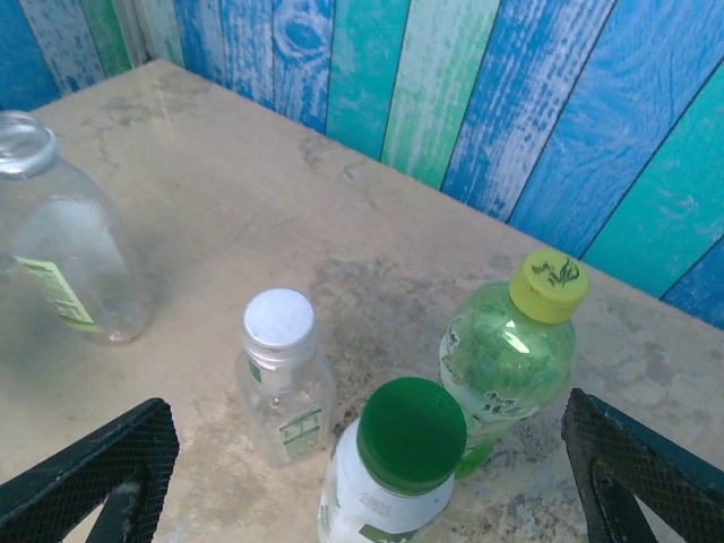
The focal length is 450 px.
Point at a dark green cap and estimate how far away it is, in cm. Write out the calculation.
Pixel: (412, 432)
Opposite edges: (385, 486), (436, 385)
Size in the image = √((436 − 385)² + (486 − 385)²) = 113 px
Real size ≈ 4.1 cm
Distance = focal length × real size / size in the image = 450 × 4.1 / 113 = 16.3 cm
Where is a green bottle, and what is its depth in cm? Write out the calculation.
Pixel: (498, 379)
Opposite edges: (461, 306), (548, 400)
Size in the image = √((548 − 461)² + (400 − 306)²) = 128 px
Real size ≈ 6.3 cm
Distance = focal length × real size / size in the image = 450 × 6.3 / 128 = 22.1 cm
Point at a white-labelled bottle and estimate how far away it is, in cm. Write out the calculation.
Pixel: (379, 509)
Opposite edges: (335, 449), (454, 484)
Size in the image = √((454 − 335)² + (484 − 449)²) = 124 px
Real size ≈ 5.3 cm
Distance = focal length × real size / size in the image = 450 × 5.3 / 124 = 19.2 cm
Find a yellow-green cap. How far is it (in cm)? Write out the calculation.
Pixel: (550, 284)
Opposite edges: (529, 317), (568, 256)
Size in the image = √((568 − 529)² + (317 − 256)²) = 72 px
Real size ≈ 3.3 cm
Distance = focal length × real size / size in the image = 450 × 3.3 / 72 = 20.6 cm
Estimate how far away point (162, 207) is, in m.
0.499
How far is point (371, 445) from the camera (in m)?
0.157
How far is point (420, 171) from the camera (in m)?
0.584
